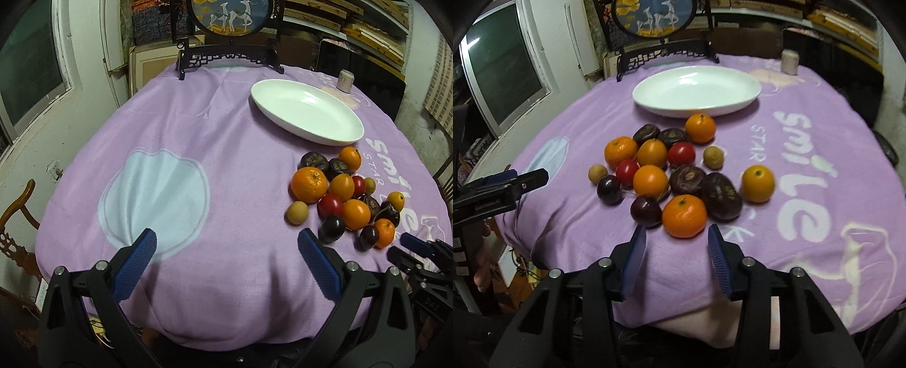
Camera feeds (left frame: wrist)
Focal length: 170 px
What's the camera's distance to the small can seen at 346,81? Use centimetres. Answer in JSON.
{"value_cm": 47.4}
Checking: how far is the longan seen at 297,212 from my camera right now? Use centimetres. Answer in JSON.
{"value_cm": 16.7}
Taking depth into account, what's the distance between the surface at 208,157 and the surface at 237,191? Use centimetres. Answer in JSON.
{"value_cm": 6.2}
